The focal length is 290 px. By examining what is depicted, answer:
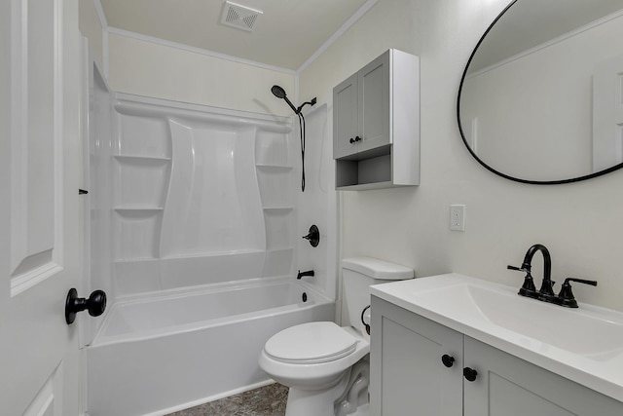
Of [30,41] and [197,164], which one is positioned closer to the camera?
[30,41]

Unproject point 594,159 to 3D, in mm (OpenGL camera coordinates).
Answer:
(866, 149, -879)

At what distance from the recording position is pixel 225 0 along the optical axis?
1820mm

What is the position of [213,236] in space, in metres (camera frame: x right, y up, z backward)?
(-0.86, -0.25, -2.54)

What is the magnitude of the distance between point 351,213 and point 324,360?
0.98 metres

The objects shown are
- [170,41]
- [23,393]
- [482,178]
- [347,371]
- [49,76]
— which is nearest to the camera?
[23,393]

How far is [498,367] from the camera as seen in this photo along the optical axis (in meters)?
0.69

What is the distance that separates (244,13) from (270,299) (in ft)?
7.47

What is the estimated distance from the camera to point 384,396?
3.41 feet

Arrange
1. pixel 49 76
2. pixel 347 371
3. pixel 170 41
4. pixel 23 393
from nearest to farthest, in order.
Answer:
pixel 23 393 → pixel 49 76 → pixel 347 371 → pixel 170 41

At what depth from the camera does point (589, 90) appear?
35.2 inches

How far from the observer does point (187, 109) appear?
93.5 inches

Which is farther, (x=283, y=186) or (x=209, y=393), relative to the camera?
(x=283, y=186)

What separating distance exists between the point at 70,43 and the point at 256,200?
207 centimetres

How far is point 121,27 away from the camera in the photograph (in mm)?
2135

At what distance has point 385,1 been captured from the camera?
1.70m

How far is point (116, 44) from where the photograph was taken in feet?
7.08

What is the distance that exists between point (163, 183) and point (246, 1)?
148 cm

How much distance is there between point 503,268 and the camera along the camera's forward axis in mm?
1102

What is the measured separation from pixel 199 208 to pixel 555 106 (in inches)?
93.3

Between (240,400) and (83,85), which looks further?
(240,400)

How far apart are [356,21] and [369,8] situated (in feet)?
0.44

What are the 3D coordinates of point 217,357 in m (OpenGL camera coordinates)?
(-0.59, -0.93, -1.79)
